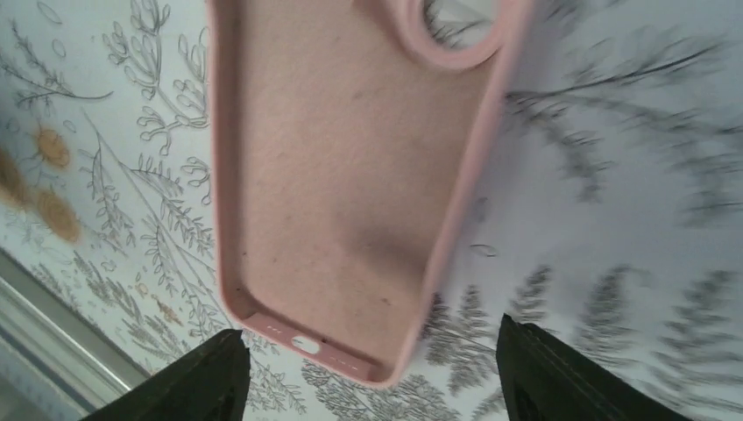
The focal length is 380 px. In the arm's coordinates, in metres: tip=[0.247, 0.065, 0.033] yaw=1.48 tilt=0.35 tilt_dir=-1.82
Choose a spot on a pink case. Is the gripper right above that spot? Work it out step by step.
Pink case: pixel (357, 109)
Going straight down, the gripper lands at: (410, 290)
Offset right in the picture ≈ -0.015 m
Offset up in the picture ≈ 0.055 m
Picture right, in the arm's axes = (cos(yaw), sin(yaw)) = (cos(1.48), sin(1.48)) = (0.091, 0.996)
Picture up, in the arm's axes = (-sin(yaw), cos(yaw)) = (-0.996, 0.091)
Move = offset right × picture right + offset up × picture up = -0.015 × (0.091, 0.996) + 0.055 × (-0.996, 0.091) = (-0.056, -0.010) m
Goal = tip + move = (0.247, 0.065) + (-0.056, -0.010) = (0.191, 0.055) m
Distance to move = √((-0.056)² + (-0.010)²) = 0.057 m
Lined up (within 0.02 m)? 0.057 ≥ 0.02, so no
